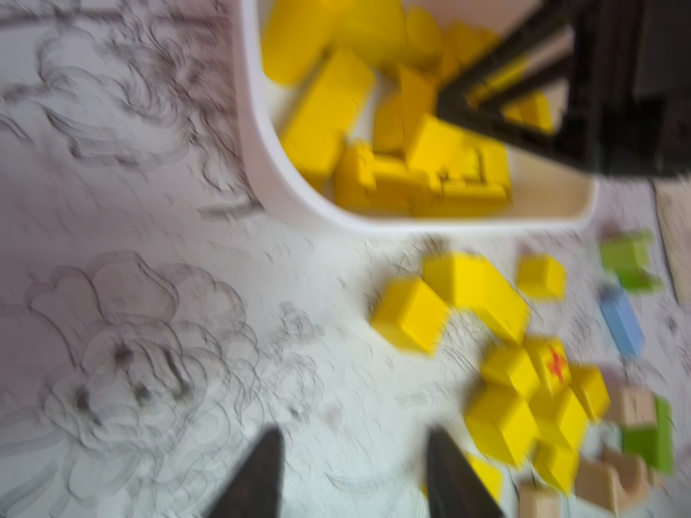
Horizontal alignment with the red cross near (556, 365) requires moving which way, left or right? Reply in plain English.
From what I can see, right.
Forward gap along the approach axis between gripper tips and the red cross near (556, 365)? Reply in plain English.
It's 12.4cm.
